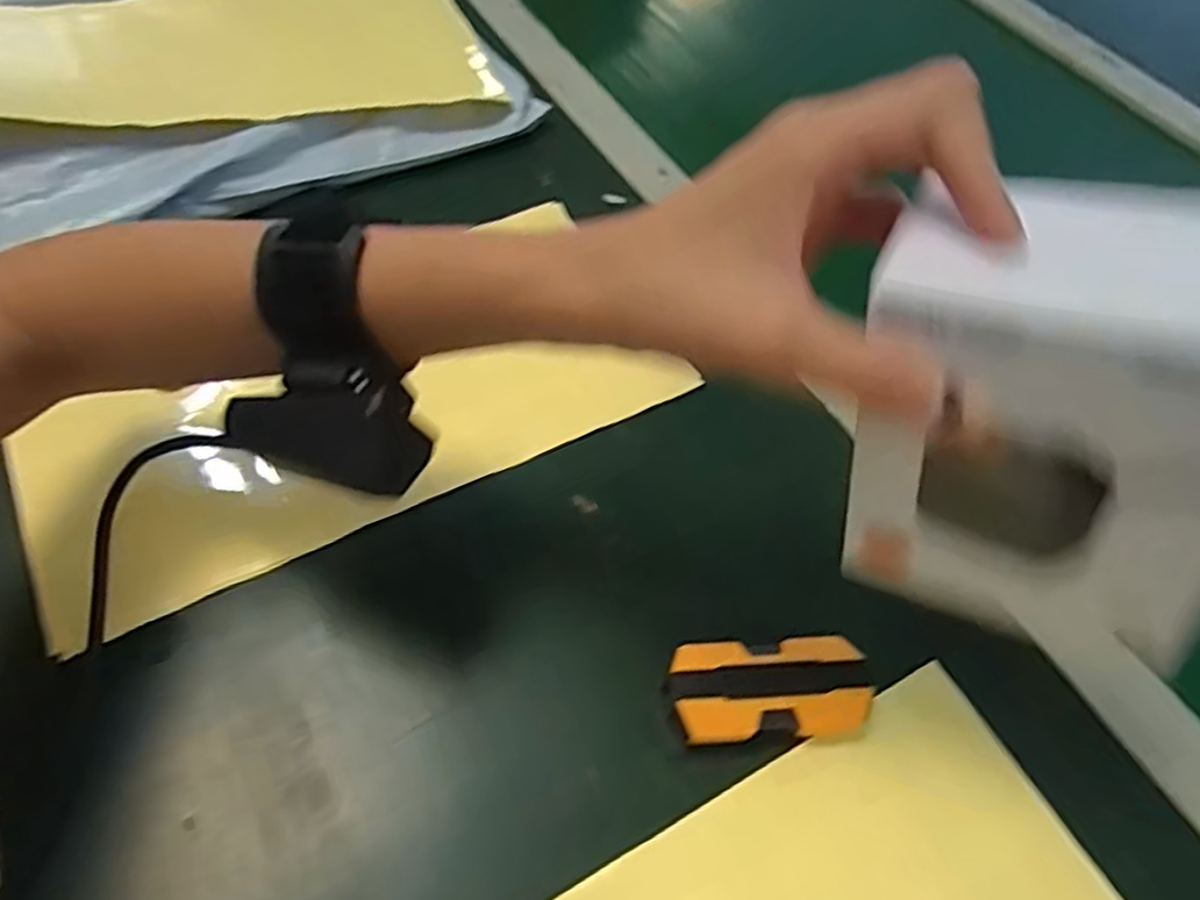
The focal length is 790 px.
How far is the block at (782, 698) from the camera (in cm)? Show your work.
Edge pixels: (668, 696), (871, 683)
Real span ≈ 8.2 cm
Span in pixels = √((871 − 668)² + (696 − 683)²) = 203 px
Distance = focal length × real span / span in pixels = 790 × 8.2 / 203 = 31.9 cm
